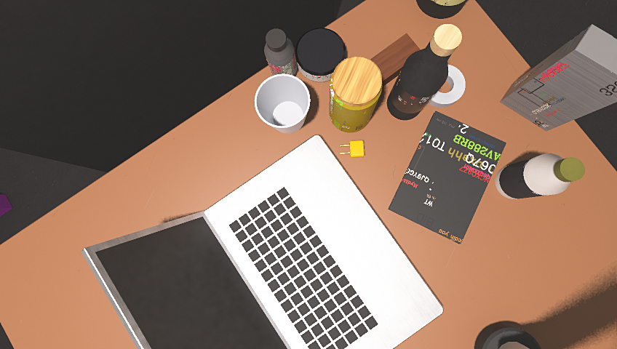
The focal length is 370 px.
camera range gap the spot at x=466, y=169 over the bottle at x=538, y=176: 10.8 cm
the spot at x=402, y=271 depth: 59.2 cm
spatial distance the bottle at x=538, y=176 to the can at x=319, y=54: 37.3 cm
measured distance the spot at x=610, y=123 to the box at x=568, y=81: 115.3 cm
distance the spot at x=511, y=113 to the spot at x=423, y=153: 16.6 cm
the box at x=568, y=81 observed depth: 49.1 cm
